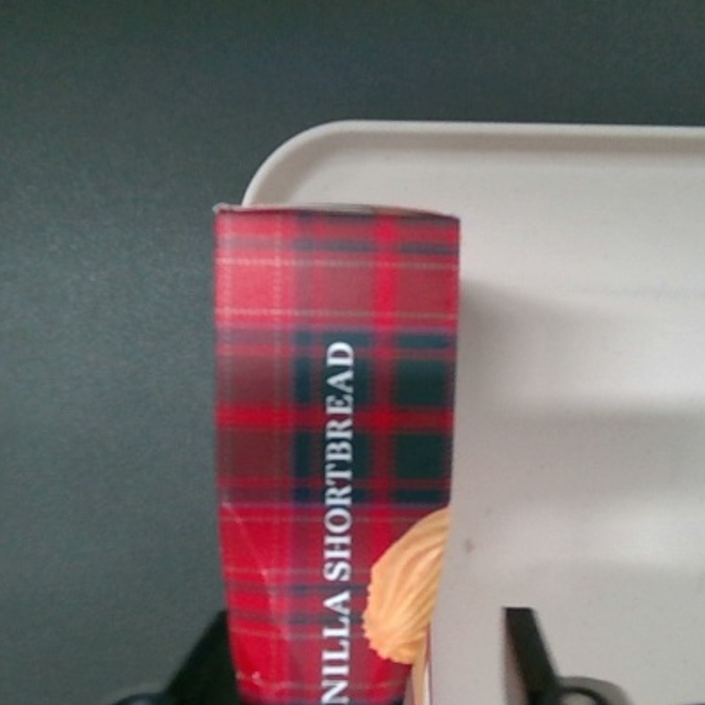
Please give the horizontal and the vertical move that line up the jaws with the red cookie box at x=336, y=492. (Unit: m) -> 0.002 m to the left and 0.047 m up
